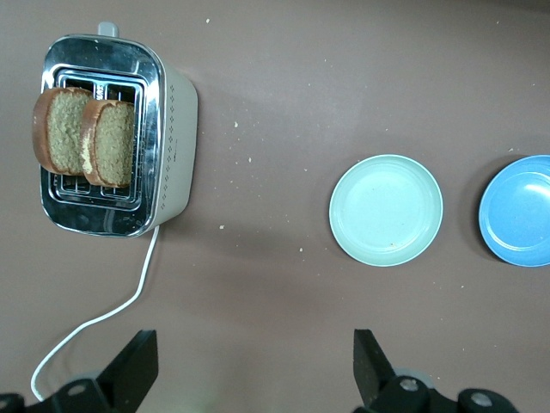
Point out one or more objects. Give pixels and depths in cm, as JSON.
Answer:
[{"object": "blue plate", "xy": [520, 212], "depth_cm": 58.4}, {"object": "beige toaster", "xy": [176, 138], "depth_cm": 46.7}]

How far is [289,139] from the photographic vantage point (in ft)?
1.910

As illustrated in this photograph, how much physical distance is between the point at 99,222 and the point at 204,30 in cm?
35.9

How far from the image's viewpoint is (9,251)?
0.624 m

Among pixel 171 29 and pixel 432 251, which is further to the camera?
pixel 432 251

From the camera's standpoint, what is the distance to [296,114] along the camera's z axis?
57.5 cm

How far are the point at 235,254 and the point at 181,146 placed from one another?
8.79 inches

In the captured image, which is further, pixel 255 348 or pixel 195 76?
pixel 255 348

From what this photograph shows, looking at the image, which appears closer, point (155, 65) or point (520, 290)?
point (155, 65)

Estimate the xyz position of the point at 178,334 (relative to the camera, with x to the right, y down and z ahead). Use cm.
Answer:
(-19.3, 24.1, 64.5)

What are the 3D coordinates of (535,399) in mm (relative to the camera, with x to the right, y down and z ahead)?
(508, 372, 653)

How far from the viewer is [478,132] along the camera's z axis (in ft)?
1.882

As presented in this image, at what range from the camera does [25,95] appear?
579 millimetres

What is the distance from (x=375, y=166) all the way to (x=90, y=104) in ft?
1.427

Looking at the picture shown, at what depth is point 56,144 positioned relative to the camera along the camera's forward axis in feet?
1.254

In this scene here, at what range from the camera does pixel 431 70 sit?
55.9cm

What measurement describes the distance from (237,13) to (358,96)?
24.6cm

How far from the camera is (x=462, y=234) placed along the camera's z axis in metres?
0.603
